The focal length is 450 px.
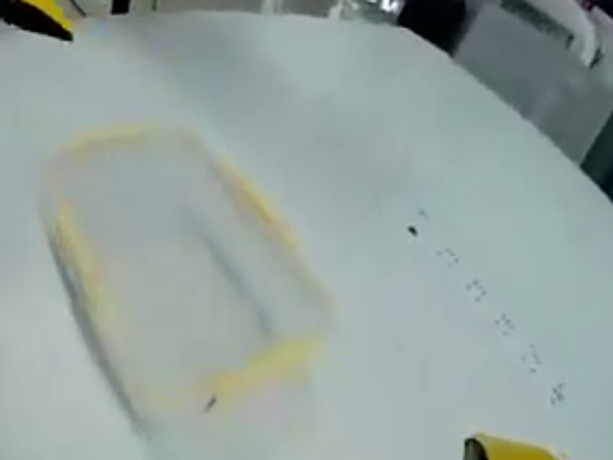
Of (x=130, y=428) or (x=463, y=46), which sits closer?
(x=130, y=428)

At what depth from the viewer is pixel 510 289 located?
16.95 inches

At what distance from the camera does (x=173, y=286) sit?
0.291m

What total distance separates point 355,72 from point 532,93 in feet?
2.473

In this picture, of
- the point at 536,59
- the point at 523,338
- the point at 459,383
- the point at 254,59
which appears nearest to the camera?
the point at 459,383

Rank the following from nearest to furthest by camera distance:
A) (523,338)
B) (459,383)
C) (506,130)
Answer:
(459,383) → (523,338) → (506,130)

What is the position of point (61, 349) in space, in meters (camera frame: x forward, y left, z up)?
(0.231, 0.140, -0.071)

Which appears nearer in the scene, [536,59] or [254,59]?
[254,59]

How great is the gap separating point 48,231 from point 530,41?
1298mm

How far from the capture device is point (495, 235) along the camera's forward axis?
48.9 cm

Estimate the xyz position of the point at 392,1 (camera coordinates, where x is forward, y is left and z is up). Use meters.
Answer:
(4.712, -1.101, 2.580)

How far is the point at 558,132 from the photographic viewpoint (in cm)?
112.4

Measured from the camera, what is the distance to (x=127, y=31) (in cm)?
54.9

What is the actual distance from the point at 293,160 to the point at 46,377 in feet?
1.001

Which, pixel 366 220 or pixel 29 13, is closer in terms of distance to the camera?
pixel 29 13

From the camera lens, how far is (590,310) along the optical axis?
471 mm

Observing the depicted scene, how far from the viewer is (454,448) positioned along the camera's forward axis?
0.283m

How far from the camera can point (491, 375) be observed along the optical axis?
0.341 m

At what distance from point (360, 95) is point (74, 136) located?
1.291 feet

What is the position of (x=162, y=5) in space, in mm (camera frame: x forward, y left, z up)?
(2820, 938, 1603)

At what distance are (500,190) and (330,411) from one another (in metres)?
0.424

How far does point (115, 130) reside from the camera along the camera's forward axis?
1.269 feet

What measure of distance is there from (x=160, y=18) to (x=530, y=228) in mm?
598
